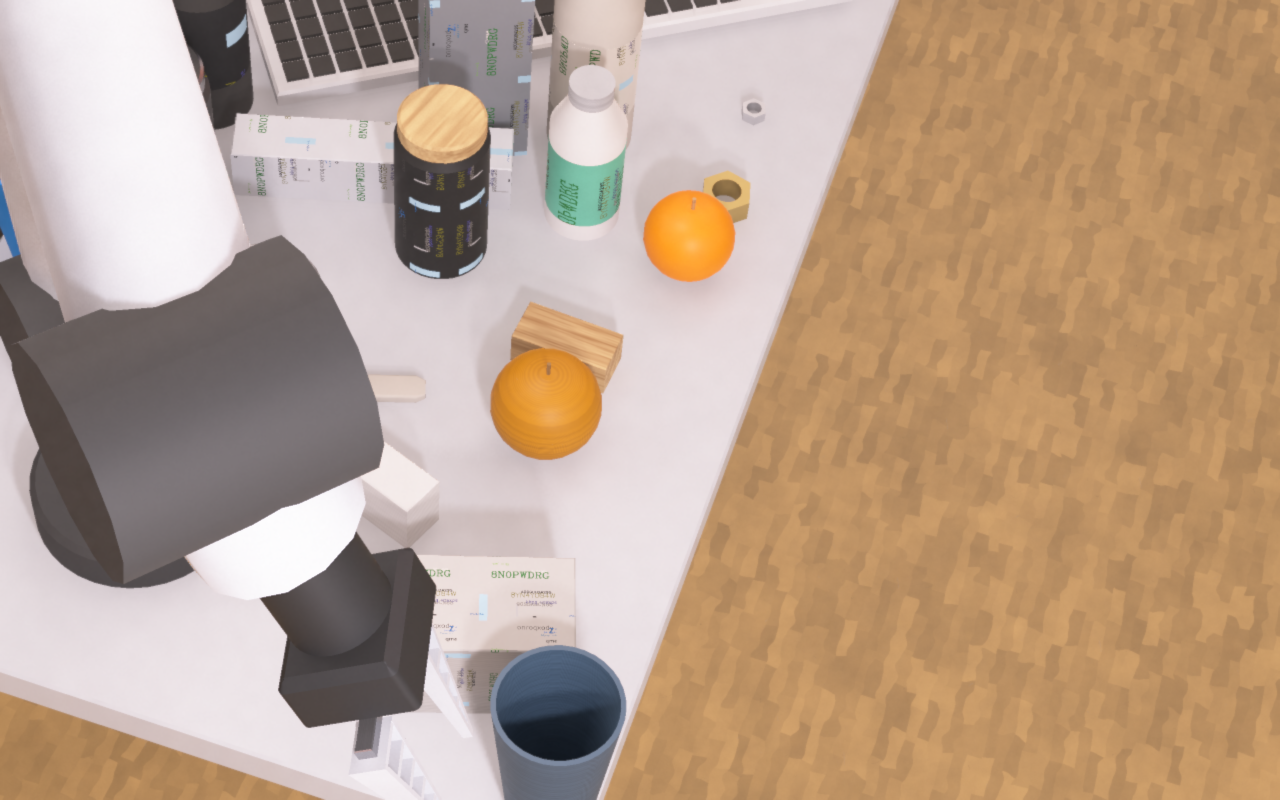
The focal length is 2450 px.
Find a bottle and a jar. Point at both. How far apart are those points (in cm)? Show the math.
Bottle: pixel (586, 157), depth ≈ 160.2 cm
Jar: pixel (441, 181), depth ≈ 155.4 cm
Offset across the image ≈ 9.3 cm
Depth offset = 160.2 − 155.4 = 4.8 cm
Straight-line distance = √(offset across the image² + depth offset²) = √(9.3² + 4.8²) = 10.5 cm
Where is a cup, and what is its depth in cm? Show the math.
Location: (556, 723)
Edges: (492, 722), (623, 722)
Apparent size = 623 − 492 = 131 px
Physical size ≈ 7.3 cm
Distance from the camera = focal length × physical size ÷ apparent size = 2450 × 7.3 ÷ 131 = 136.5 cm
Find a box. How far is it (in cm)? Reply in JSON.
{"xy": [335, 159], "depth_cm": 164.1}
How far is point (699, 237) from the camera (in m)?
1.614
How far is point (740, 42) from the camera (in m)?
1.791
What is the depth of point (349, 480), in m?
0.913
